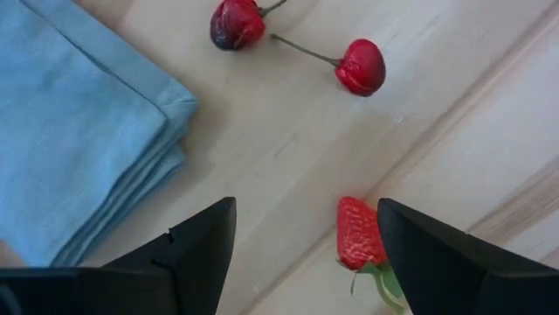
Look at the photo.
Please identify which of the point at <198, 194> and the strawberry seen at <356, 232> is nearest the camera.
strawberry seen at <356, 232>

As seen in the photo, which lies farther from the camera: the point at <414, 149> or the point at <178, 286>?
point at <414, 149>

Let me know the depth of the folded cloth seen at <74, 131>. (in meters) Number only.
0.132

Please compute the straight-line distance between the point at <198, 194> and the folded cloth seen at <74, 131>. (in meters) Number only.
0.065

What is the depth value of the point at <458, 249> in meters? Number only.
0.066

